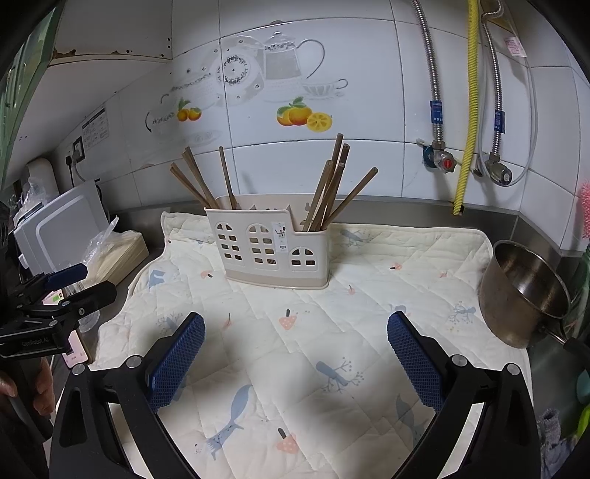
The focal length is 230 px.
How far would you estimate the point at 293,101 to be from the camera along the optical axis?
342 millimetres

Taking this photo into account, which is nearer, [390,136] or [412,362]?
[412,362]

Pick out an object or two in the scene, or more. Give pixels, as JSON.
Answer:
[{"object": "pot", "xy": [523, 290]}]

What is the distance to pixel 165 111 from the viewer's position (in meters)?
0.380

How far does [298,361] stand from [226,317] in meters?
0.135

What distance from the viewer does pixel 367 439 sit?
162 millimetres

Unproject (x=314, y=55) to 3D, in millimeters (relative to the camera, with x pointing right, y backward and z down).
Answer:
(35, -285, -339)

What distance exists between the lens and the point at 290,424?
0.189 meters

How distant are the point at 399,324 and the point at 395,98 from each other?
38.3 centimetres

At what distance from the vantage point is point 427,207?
37.1 cm

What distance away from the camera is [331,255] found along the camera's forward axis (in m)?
0.437

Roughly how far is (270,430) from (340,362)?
0.119 meters

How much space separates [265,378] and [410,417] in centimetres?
17.6

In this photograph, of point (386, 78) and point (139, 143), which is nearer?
point (386, 78)

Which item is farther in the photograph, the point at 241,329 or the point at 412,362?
the point at 241,329

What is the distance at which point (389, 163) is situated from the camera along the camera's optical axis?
1.212ft

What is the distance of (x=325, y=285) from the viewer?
37.4cm

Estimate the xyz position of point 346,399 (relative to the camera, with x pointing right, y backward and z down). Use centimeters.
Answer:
(5.8, -20.8, 16.5)
